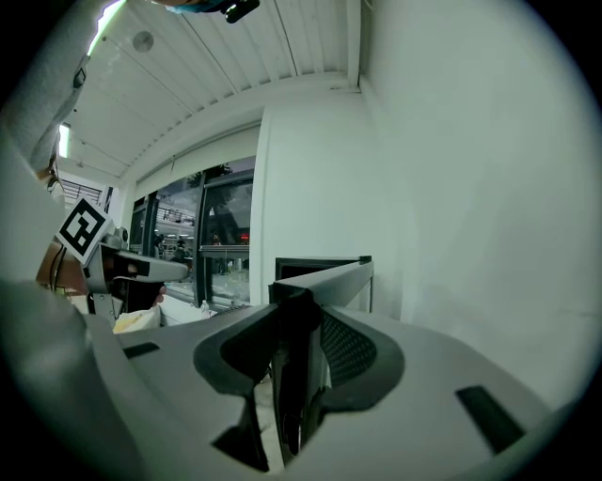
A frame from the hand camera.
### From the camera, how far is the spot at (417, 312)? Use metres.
0.573 metres.

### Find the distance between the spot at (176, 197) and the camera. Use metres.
1.708 metres.

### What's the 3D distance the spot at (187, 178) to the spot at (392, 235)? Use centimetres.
249.6 centimetres.

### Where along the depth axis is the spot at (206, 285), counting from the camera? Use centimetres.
149.9 centimetres.

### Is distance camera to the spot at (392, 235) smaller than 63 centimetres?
No.

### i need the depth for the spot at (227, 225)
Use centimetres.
144.2 centimetres.

